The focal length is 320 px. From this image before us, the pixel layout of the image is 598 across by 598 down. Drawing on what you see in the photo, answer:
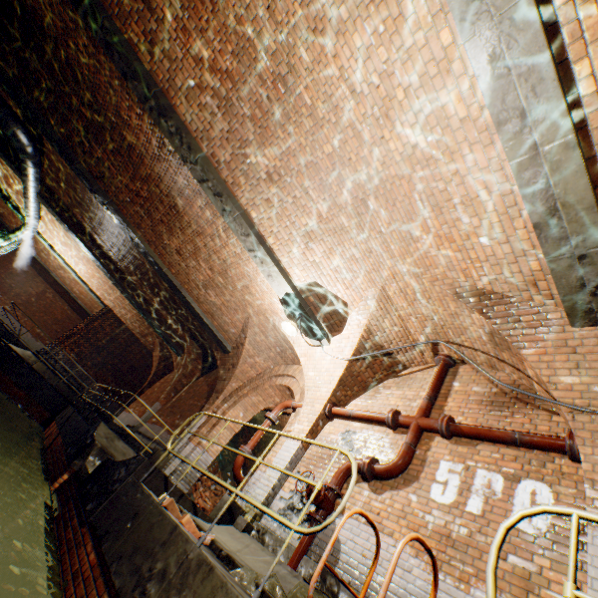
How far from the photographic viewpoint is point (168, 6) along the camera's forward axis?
508cm

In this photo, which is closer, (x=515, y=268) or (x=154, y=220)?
(x=515, y=268)

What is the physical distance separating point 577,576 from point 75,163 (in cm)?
1288

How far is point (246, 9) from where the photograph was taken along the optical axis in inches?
178

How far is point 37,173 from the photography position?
11.5 metres

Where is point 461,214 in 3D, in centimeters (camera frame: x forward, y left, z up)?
(432, -221, 113)

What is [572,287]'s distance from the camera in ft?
12.4

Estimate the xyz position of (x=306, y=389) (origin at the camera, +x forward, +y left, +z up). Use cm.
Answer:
(769, -18, -220)

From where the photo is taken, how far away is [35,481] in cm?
771

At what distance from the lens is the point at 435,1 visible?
3157mm

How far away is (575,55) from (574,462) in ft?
14.1

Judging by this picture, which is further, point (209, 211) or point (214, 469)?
point (214, 469)

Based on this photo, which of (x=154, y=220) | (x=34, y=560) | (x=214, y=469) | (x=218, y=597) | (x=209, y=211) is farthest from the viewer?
(x=214, y=469)

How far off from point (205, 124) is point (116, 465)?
245 inches

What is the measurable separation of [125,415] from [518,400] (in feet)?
57.8

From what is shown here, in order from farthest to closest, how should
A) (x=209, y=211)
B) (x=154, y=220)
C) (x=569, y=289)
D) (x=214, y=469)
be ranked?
(x=214, y=469)
(x=154, y=220)
(x=209, y=211)
(x=569, y=289)

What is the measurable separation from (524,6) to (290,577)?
666 centimetres

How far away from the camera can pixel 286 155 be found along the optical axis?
5.55 metres

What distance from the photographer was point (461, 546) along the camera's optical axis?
369 cm

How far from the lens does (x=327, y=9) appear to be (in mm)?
3917

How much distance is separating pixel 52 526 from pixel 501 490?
21.8 ft

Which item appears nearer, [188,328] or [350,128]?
[350,128]

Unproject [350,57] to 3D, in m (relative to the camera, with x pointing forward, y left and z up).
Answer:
(4.07, -0.65, 3.03)
